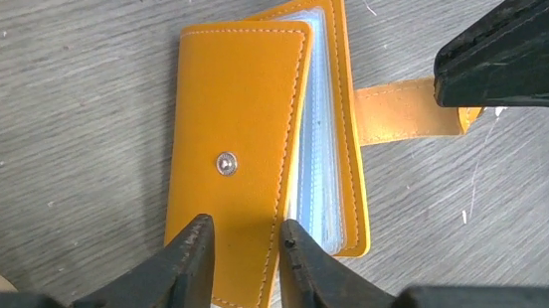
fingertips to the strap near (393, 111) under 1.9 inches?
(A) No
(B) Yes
A
